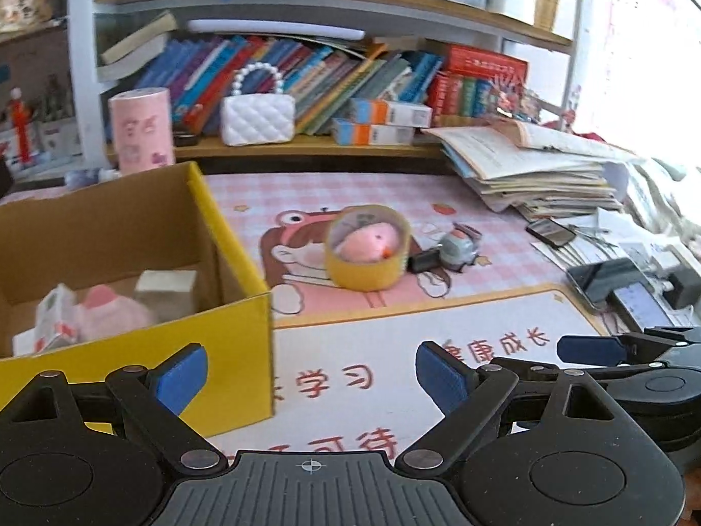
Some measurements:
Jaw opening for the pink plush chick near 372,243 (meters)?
Looks like 0.037 meters.
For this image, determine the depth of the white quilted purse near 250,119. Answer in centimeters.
It's about 60.4 centimeters away.
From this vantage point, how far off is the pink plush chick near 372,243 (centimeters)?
It's 36.0 centimeters away.
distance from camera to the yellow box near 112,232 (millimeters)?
I'd estimate 338 millimeters.
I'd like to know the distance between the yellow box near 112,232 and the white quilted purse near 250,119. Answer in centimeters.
About 34.8 centimeters apart.
